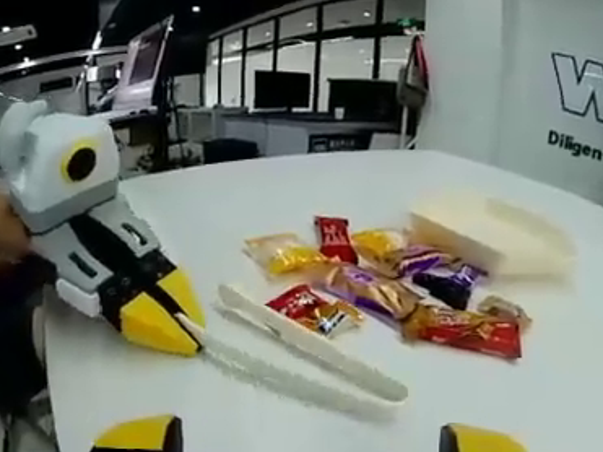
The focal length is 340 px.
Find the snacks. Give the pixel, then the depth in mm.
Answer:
(381, 290), 240 mm

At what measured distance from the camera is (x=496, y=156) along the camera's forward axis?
2.293 metres

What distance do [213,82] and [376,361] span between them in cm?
623.3

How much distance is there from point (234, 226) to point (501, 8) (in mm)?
2687

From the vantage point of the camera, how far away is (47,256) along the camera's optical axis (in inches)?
6.85

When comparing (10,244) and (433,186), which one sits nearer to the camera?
(10,244)

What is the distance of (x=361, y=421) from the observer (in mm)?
147

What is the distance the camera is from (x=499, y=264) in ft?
0.887

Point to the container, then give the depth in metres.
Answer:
(491, 234), 0.383 metres

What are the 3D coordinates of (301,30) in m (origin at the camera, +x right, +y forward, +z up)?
(-0.001, 4.186, 2.726)

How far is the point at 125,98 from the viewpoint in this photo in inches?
33.11

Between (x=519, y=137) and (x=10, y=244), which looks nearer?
(x=10, y=244)

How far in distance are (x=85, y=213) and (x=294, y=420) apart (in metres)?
0.193

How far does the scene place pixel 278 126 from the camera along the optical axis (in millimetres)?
2450

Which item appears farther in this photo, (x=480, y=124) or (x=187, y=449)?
(x=480, y=124)

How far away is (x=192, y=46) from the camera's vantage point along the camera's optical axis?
7.748 feet

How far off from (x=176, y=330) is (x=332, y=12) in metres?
4.561

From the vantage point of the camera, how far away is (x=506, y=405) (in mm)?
149

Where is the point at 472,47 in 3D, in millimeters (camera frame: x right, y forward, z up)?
(1262, 2108, 1389)
